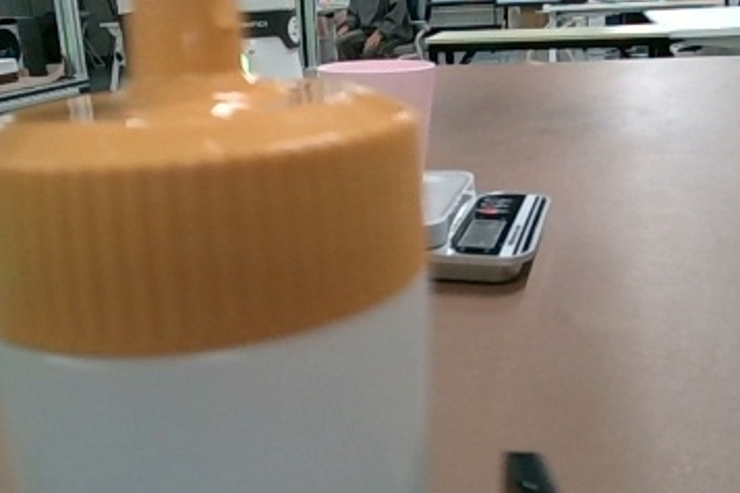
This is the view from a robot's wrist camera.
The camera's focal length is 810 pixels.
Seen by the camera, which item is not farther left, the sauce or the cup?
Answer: The cup
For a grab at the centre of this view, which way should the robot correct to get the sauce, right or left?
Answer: Left
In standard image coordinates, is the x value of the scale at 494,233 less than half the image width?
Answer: No
